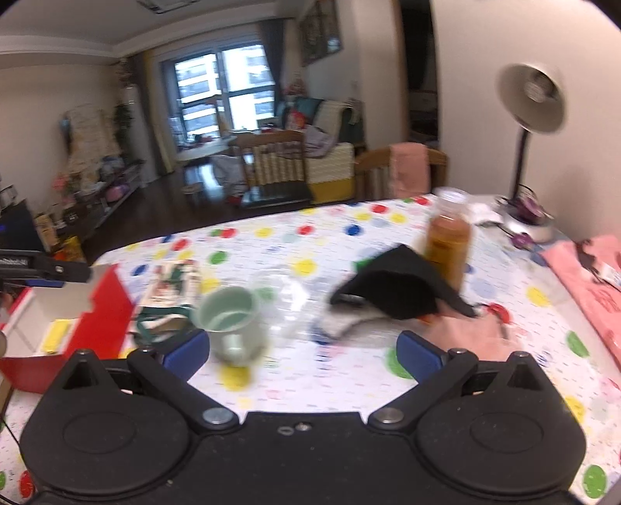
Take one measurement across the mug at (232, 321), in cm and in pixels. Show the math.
Real span ≈ 10.1 cm
Edges: (213, 292), (255, 355)
Span in the image = √((255 − 213)² + (355 − 292)²) = 76 px
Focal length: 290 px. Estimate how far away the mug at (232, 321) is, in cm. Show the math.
Depth = focal length × real span ÷ span in the image = 290 × 10.1 ÷ 76 = 38.5 cm
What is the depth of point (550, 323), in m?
0.325
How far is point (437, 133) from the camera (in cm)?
287.0
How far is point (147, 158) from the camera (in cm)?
398.5
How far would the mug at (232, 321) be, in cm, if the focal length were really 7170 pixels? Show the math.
Depth = focal length × real span ÷ span in the image = 7170 × 10.1 ÷ 76 = 952.9 cm
